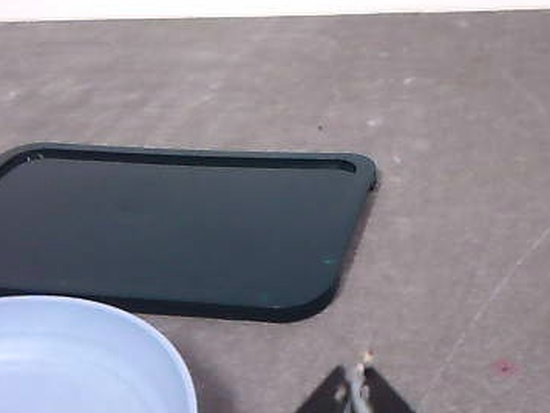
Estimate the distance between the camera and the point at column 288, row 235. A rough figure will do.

Looks like 0.38 m.

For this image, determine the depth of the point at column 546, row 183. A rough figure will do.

Around 0.41 m.

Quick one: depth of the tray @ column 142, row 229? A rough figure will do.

Looks like 0.41 m.

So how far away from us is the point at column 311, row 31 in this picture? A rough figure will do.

Looks like 0.72 m.

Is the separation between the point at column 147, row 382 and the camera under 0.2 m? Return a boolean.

false

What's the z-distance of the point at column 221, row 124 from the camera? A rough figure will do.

0.54 m or so.

